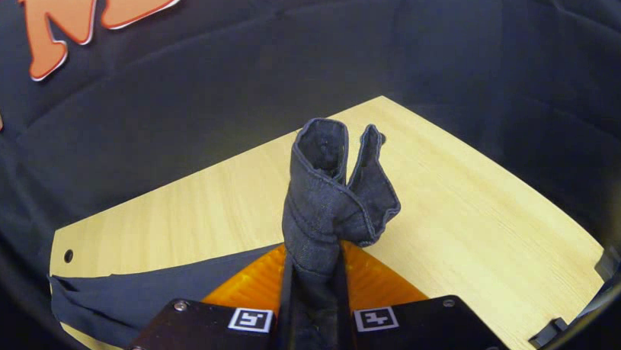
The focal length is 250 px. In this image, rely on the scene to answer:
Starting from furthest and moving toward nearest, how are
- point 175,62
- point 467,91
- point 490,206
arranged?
point 467,91, point 175,62, point 490,206

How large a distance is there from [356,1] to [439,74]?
1.004 ft

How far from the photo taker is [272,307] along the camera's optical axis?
0.085 metres

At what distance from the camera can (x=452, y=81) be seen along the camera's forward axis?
516 millimetres

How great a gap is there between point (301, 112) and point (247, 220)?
0.286 meters

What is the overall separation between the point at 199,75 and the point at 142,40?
0.130m

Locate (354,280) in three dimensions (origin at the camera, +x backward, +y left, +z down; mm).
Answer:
(-104, -20, 57)

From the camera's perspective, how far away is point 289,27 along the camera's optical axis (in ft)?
1.155

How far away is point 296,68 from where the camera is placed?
42.3 cm

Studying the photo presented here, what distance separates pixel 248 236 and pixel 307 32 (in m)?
0.406

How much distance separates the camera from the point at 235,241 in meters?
0.337

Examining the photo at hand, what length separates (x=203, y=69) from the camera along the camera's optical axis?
35.3cm

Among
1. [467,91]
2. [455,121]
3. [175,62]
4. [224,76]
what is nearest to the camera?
[175,62]

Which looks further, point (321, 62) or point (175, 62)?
point (321, 62)

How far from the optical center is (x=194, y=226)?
374mm

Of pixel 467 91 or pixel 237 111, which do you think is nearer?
pixel 237 111

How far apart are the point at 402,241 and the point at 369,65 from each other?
0.418m

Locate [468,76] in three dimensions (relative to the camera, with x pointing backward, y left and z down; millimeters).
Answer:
(-494, -422, -277)

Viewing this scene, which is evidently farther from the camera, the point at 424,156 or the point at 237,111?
the point at 237,111

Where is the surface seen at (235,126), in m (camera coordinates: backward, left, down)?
(-0.469, 0.152, -0.108)

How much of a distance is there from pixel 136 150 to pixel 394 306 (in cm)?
53.0

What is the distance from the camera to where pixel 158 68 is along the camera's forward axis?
1.034 feet

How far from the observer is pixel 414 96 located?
0.568 m
